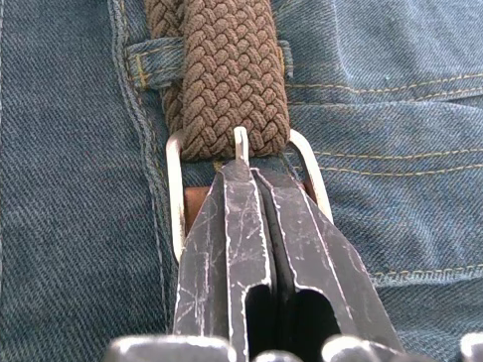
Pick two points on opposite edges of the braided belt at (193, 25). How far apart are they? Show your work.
Actual size ~ 3.6 cm
Edge pixels: (151, 35), (270, 8)
Size in pixels = sqrt((270 - 151)**2 + (35 - 8)**2) = 122 px
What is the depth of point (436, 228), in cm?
11.9
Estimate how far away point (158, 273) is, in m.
0.097
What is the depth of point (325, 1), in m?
0.137
